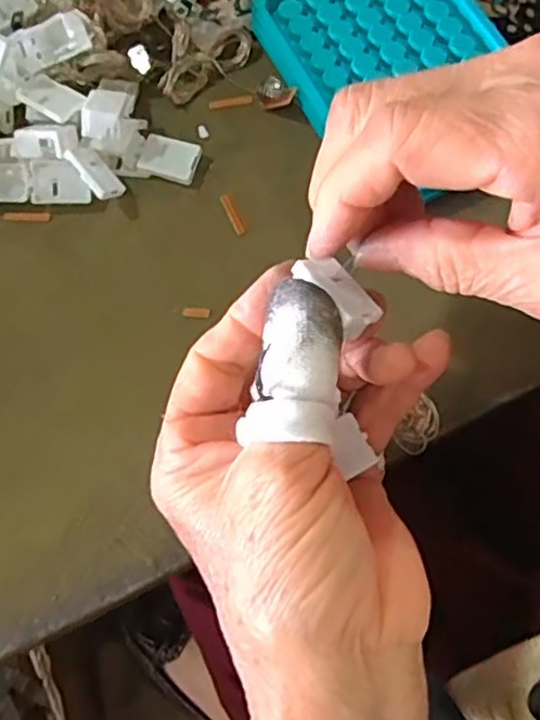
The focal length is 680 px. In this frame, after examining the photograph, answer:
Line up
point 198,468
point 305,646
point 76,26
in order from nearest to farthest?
point 305,646 → point 198,468 → point 76,26

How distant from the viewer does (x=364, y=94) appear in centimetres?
17.6

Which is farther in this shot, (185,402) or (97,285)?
(97,285)

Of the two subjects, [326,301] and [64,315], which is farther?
[64,315]

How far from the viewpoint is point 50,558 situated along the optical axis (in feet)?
0.897

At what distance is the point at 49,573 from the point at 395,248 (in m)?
0.186

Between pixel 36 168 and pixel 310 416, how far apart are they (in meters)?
0.199

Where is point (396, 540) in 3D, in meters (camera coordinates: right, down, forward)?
(0.038, 0.055, 0.209)

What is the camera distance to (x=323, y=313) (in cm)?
19.6

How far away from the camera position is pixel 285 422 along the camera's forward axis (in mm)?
186

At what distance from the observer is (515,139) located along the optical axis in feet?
0.500

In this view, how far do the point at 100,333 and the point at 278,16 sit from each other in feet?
0.584

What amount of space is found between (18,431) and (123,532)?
0.064m

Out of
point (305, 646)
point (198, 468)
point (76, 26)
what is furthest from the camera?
point (76, 26)

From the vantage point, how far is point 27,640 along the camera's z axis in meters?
0.267

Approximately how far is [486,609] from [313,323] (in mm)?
207

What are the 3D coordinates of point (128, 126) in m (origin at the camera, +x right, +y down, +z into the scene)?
(-0.068, -0.112, 0.319)

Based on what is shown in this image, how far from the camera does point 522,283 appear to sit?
18.4cm

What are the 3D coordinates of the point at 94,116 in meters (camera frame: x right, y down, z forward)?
(-0.077, -0.107, 0.294)

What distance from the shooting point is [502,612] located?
1.083 feet

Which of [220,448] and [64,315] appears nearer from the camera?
[220,448]

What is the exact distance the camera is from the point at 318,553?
0.180 meters

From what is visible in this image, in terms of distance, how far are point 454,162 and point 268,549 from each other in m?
0.109
